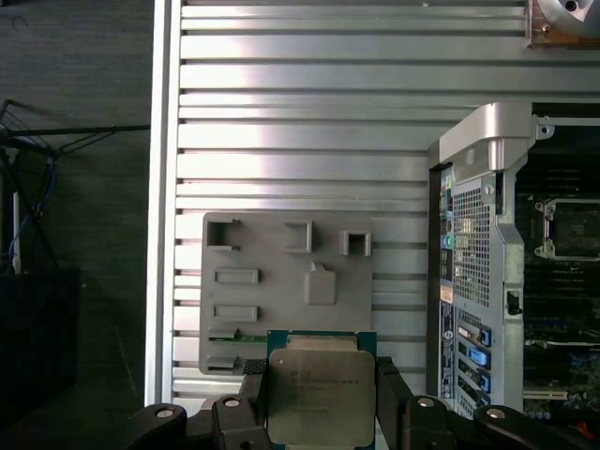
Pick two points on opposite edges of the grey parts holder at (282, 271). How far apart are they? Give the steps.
Real size: about 21.5 cm
Opposite edges: (202, 292), (370, 292)
Apparent size = 370 - 202 = 168 px
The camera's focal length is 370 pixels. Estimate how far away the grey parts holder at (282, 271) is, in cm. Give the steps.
Depth = focal length * real size / apparent size = 370 * 21.5 / 168 = 47.4 cm
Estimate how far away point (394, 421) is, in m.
0.119
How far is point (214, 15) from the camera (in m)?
0.495
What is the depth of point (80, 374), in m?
1.335
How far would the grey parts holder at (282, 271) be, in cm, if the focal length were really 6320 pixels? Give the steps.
Depth = focal length * real size / apparent size = 6320 * 21.5 / 168 = 808.8 cm
